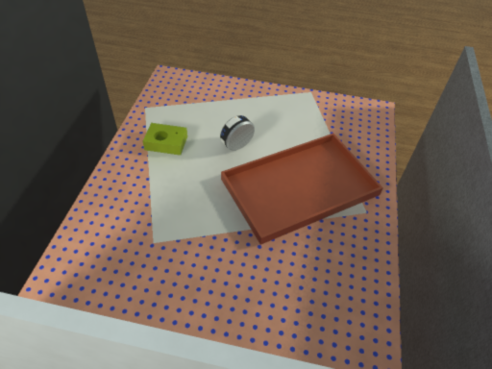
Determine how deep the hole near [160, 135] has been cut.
21 mm
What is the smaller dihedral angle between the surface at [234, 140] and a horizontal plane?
90 deg
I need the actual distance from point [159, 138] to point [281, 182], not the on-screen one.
324 mm
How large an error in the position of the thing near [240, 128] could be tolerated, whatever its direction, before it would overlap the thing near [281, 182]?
61 mm
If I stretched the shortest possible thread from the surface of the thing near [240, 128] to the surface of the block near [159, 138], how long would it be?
91 mm
